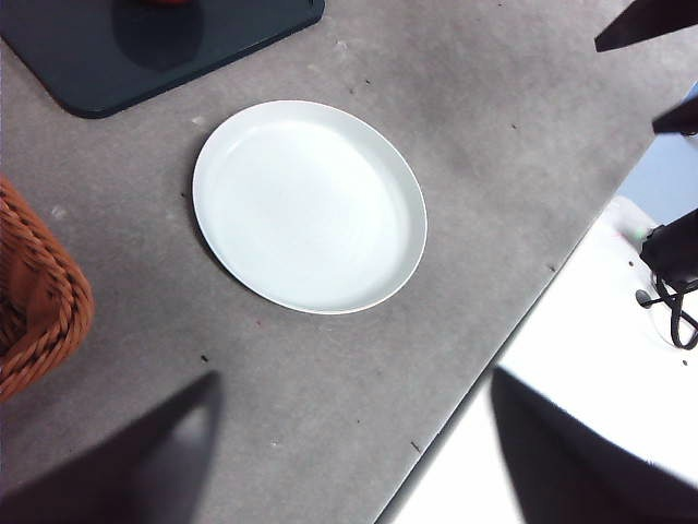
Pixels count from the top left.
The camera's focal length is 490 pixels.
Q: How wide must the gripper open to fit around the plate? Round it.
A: 19cm
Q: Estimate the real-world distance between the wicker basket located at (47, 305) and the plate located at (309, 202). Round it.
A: 20cm
